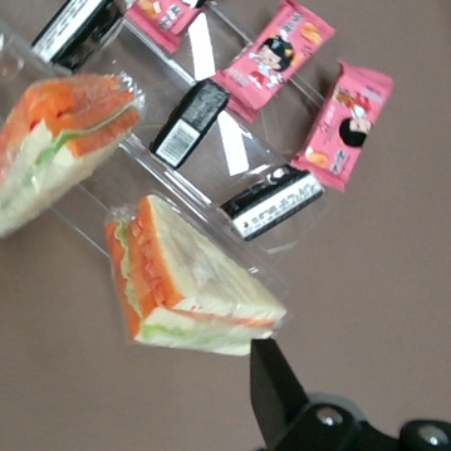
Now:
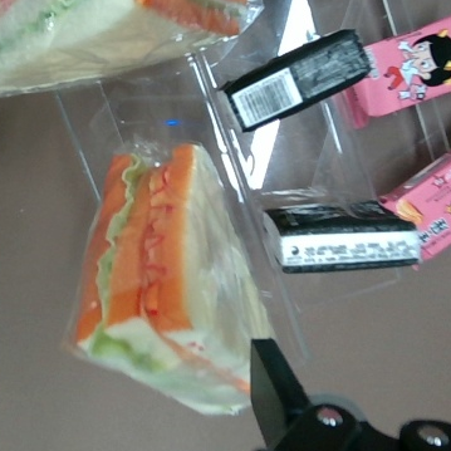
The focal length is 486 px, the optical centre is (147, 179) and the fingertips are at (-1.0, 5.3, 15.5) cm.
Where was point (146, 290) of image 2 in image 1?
[155, 292]
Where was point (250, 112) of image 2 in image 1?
[172, 156]
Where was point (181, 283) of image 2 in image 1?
[171, 278]
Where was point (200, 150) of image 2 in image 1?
[153, 196]
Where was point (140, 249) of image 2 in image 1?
[143, 273]
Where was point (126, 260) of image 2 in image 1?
[138, 282]
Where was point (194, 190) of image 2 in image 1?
[158, 224]
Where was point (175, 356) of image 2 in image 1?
[189, 319]
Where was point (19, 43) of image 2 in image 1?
[19, 195]
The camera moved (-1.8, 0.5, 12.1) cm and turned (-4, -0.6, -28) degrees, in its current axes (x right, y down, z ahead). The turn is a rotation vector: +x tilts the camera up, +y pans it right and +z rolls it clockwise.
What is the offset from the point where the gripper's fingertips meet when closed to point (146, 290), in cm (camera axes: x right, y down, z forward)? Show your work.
Same point in image 1: (155, 292)
Lens distortion: small
Without the rotation = (155, 292) rotated by (4, 0.6, 28) degrees = (115, 250)
Shift in y = 250 − 290 = -40 px
Pixels from centre = 250 − 179 = 71 px
Depth = (focal length × move down − pixels from centre × move ahead) / shift = (486 × 0.5 − 71 × 12.1) / (-40) = (243 − 859.1) / (-40) = -616.1 / (-40) = 15.4 cm
Right of the camera = (x − centre x) × depth / focal length = (146 − 147) × 15.4 / 486 = 0.0 cm
Down from the camera = (y − centre y) × depth / focal length = (290 − 179) × 15.4 / 486 = 3.5 cm
Offset = (right, down, depth) − fingertips = (0.0, 3.5, 15.4) − (-1.0, 5.3, 15.5) = (1.0, -1.8, -0.1) cm
Is that point where the fingertips would close? maybe
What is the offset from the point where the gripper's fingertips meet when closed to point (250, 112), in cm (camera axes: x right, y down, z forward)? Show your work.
Same point in image 1: (172, 156)
Lens distortion: small
Without the rotation = (172, 156) rotated by (4, 0.6, 28) degrees = (193, 139)
Shift in x = 193 − 250 = -57 px
Pixels from centre = 193 − 147 = 46 px
Depth = (focal length × move right − pixels from centre × move ahead) / shift = (486 × (-1.8) − 46 × 12.1) / (-57) = (-874.8 − 556.6) / (-57) = -1431.4 / (-57) = 25.1 cm
Right of the camera = (x − centre x) × depth / focal length = (250 − 147) × 25.1 / 486 = 5.3 cm
Down from the camera = (y − centre y) × depth / focal length = (112 − 179) × 25.1 / 486 = -3.5 cm
Offset = (right, down, depth) − fingertips = (5.3, -3.5, 25.1) − (-1.0, 5.3, 15.5) = (6.3, -8.8, 9.6) cm
Is that point where the fingertips would close? no
